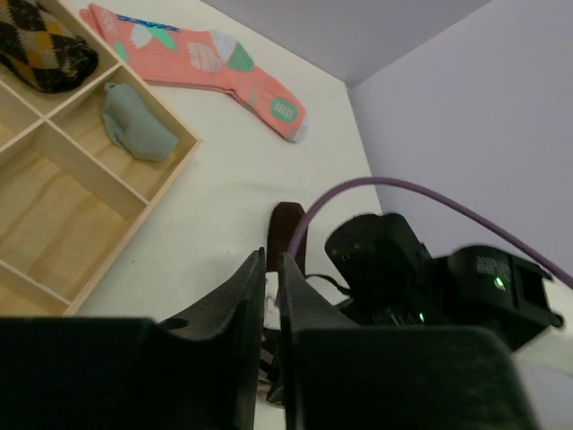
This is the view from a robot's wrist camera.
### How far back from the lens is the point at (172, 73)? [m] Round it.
0.45 metres, roughly.

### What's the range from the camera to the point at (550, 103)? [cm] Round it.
It's 65 centimetres away.

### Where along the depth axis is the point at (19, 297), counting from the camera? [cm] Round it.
That's 27 centimetres.

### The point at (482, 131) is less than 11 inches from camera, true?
nope

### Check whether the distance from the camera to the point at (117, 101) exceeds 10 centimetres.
yep

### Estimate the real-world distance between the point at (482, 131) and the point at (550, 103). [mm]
Around 118 millimetres, point to point.

